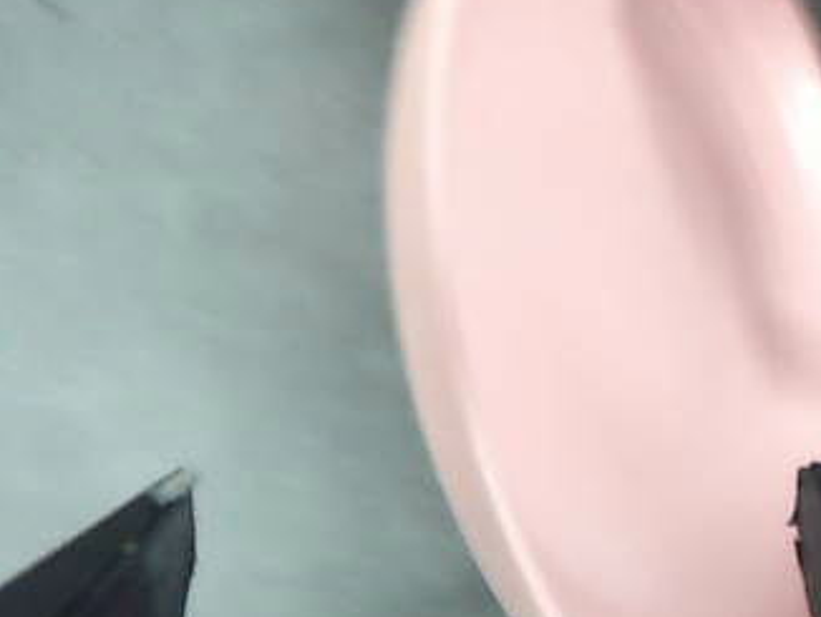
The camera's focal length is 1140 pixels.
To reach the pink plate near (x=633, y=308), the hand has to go right.
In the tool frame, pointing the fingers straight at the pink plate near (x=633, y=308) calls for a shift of 3.1 centimeters to the right and 4.2 centimeters down.
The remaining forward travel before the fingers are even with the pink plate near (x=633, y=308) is 14.4 centimeters.
